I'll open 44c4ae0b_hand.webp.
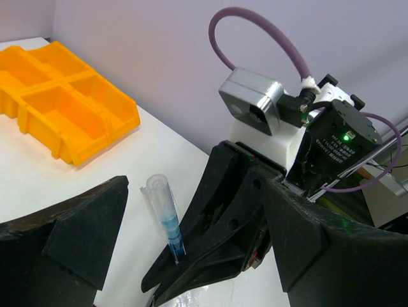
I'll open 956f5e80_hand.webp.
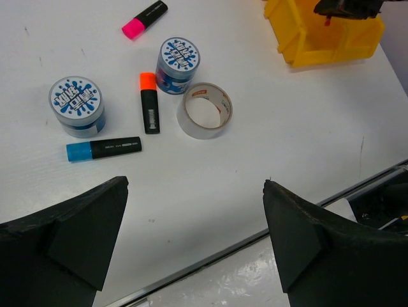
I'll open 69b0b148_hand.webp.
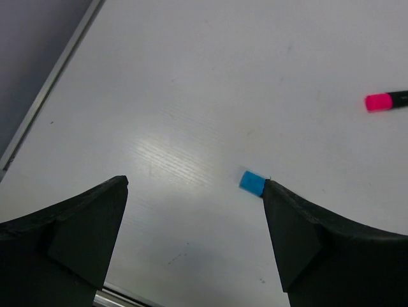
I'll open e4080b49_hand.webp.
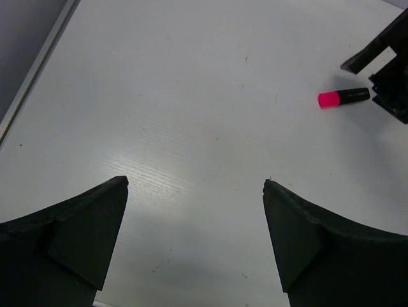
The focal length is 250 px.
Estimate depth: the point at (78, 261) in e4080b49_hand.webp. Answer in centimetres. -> 9.3
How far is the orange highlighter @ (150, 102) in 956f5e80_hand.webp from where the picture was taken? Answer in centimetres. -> 40.8
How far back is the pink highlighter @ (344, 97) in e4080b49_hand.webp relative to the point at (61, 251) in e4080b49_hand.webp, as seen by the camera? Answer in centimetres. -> 36.0
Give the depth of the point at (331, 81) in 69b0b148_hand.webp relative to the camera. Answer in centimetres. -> 40.2
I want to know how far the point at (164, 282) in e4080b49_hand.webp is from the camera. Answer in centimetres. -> 34.9
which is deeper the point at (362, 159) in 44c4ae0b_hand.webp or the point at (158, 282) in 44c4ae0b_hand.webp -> point at (362, 159) in 44c4ae0b_hand.webp
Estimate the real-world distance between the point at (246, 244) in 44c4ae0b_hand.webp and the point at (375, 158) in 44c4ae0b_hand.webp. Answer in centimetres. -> 65.3
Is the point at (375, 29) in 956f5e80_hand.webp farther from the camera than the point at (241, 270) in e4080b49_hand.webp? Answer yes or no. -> yes
